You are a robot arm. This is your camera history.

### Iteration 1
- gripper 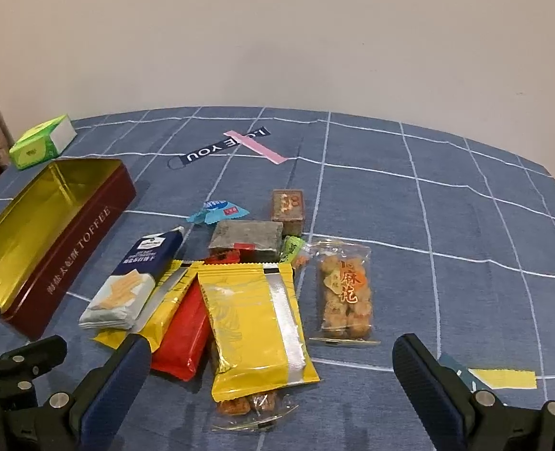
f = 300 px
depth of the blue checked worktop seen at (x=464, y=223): around 30 centimeters
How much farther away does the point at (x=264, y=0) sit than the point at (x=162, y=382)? around 20 centimeters
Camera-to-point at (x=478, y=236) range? around 28 centimeters
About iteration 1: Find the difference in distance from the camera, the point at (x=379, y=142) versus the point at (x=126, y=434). around 26 centimeters

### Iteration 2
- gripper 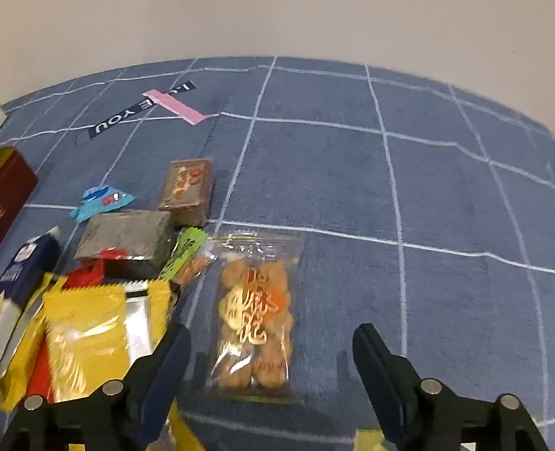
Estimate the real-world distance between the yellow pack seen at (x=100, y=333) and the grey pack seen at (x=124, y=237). around 6 centimeters

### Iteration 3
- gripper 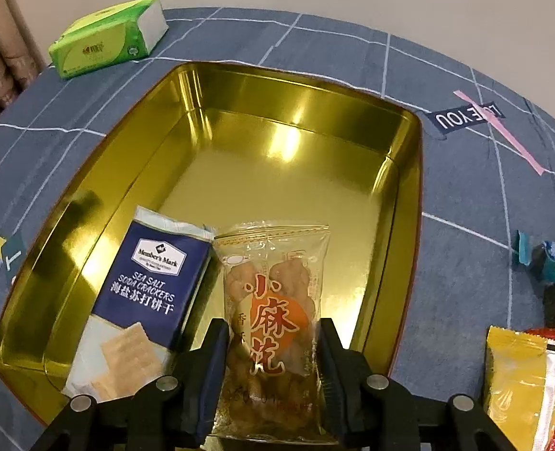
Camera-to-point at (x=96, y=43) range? around 25 centimeters
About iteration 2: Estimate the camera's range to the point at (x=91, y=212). around 18 centimeters
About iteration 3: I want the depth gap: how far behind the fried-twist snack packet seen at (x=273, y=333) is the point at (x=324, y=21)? around 23 centimeters
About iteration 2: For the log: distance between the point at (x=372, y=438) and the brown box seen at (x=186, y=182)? around 19 centimeters
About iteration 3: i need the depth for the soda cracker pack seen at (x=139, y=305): around 13 centimeters
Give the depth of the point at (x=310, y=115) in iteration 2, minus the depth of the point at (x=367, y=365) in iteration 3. 19 centimeters
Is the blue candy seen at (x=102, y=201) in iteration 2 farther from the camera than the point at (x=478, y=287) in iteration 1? no
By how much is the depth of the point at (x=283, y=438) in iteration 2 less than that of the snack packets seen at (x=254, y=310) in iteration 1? 7 centimeters
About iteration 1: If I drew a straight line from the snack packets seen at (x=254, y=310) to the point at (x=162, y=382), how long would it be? around 9 centimeters
